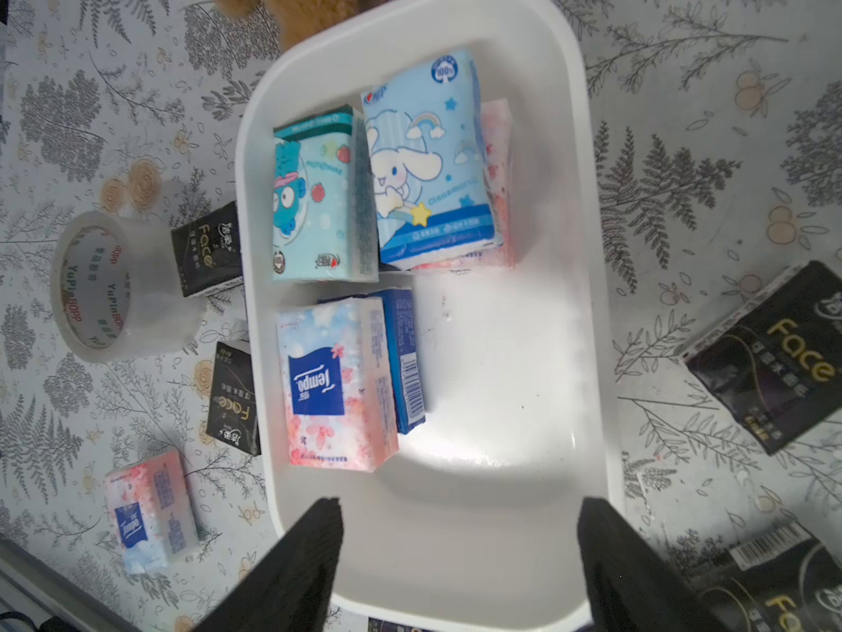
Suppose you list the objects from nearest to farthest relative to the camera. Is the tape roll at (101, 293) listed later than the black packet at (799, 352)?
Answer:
Yes
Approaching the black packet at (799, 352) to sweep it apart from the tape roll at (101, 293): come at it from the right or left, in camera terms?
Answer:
Left
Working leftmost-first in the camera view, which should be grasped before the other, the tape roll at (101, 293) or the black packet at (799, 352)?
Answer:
The tape roll
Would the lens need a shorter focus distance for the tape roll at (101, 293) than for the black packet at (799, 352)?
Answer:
No
